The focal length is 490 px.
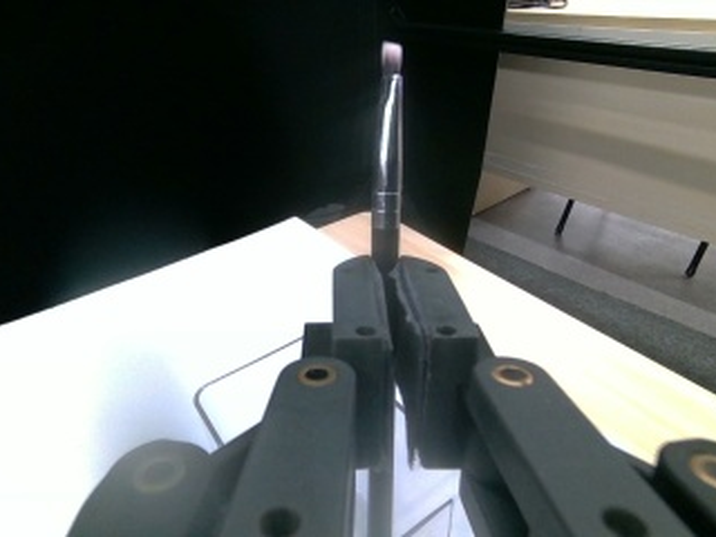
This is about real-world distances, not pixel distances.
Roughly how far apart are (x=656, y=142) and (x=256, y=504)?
1423 mm

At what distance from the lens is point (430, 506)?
166mm

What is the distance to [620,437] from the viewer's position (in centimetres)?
30.3

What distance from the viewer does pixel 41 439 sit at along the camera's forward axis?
29.4 centimetres

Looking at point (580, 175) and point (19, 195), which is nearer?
point (19, 195)

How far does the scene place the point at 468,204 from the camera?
1.352 m

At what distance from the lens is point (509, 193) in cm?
202.9

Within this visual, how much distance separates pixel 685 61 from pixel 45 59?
920mm

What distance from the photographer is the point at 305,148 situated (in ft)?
2.764

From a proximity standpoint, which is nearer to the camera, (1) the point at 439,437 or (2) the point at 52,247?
(1) the point at 439,437

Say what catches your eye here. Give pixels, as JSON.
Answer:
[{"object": "brush", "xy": [385, 144]}]

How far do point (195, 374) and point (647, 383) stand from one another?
311mm

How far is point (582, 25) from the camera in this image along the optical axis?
1.181 m

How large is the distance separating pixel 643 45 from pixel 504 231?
3.459 ft

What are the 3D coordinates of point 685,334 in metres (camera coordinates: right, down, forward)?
(0.878, 0.177, 1.326)

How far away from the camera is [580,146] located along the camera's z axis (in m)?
1.365

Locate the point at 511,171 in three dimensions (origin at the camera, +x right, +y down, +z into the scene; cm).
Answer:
(49.3, -31.4, 158.4)

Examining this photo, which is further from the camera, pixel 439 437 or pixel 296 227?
pixel 296 227
